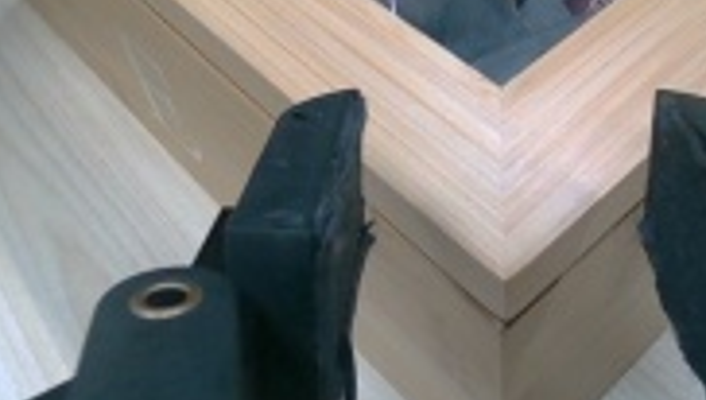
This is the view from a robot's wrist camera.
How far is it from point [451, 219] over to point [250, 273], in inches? That's roughly 1.8 in.
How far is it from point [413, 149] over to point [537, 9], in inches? That's roughly 2.8 in.
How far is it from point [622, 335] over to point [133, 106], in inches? That's roughly 5.9 in.
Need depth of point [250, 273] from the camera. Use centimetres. That's 7.2 cm.
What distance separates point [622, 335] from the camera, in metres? That's 0.166 m.
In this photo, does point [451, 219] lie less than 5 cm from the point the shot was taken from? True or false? false
